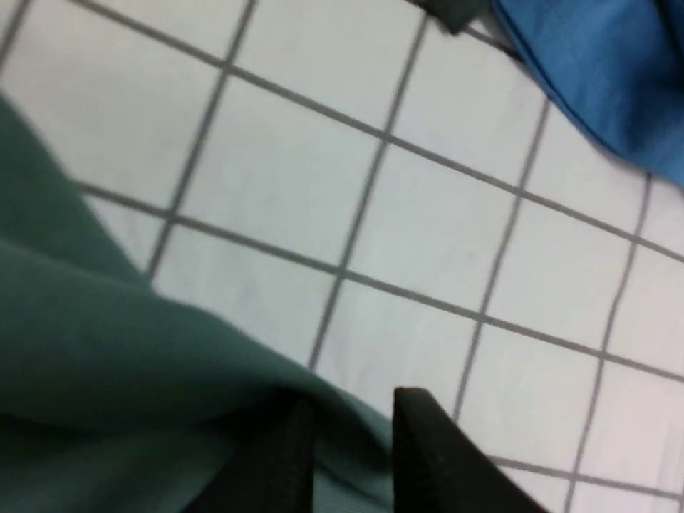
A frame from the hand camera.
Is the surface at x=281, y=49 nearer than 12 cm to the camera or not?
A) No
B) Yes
A)
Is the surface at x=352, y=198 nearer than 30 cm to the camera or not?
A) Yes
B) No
A)
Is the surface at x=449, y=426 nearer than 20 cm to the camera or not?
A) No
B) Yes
B)
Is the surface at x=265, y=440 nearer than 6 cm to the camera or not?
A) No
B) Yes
A)
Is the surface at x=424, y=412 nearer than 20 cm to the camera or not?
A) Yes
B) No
A)
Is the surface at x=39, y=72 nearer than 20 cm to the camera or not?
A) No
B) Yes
B)
